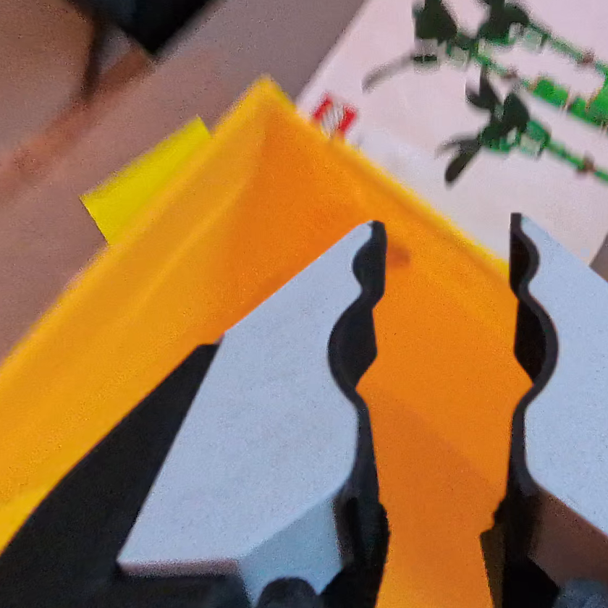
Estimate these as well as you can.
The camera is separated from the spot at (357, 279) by 0.115 metres.
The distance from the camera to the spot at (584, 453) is 0.069 metres.
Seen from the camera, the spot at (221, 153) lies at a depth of 0.224 metres.
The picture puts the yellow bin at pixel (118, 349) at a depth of 0.267 metres.
